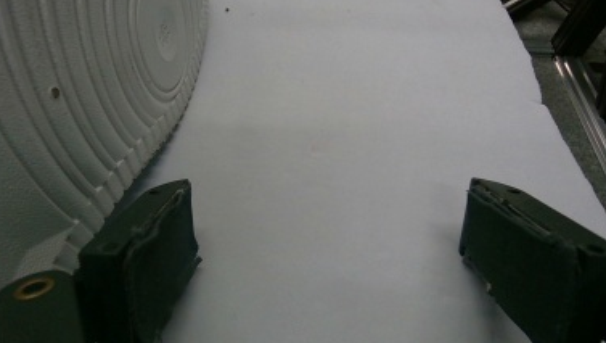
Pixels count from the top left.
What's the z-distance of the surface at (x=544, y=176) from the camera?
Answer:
The depth of the surface at (x=544, y=176) is 0.119 metres.
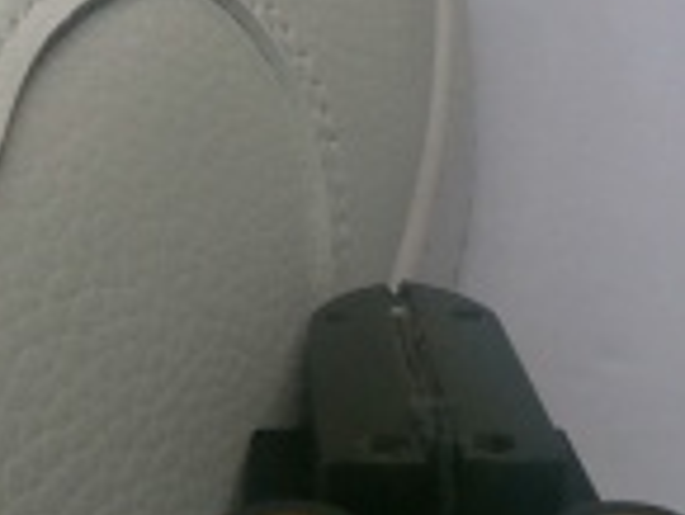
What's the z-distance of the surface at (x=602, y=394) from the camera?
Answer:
The depth of the surface at (x=602, y=394) is 0.144 metres.
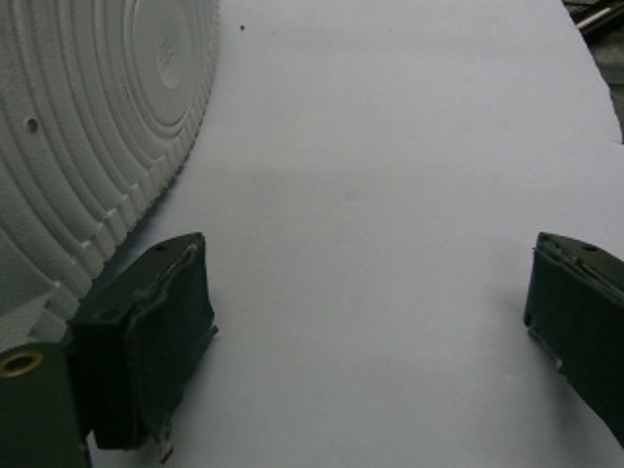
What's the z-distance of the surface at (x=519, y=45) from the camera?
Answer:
The depth of the surface at (x=519, y=45) is 0.165 metres.
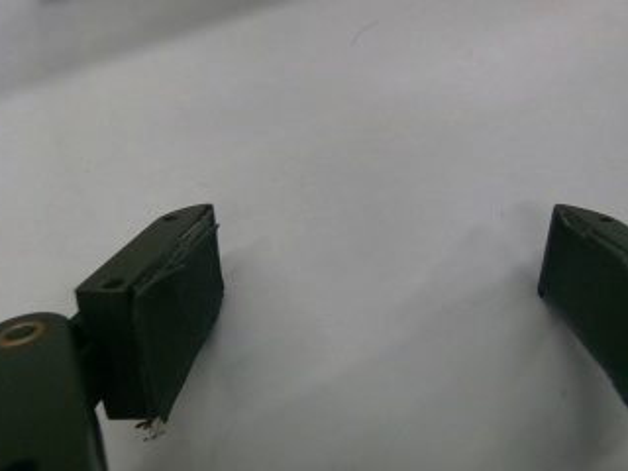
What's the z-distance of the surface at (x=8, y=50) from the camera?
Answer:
The depth of the surface at (x=8, y=50) is 0.152 metres.
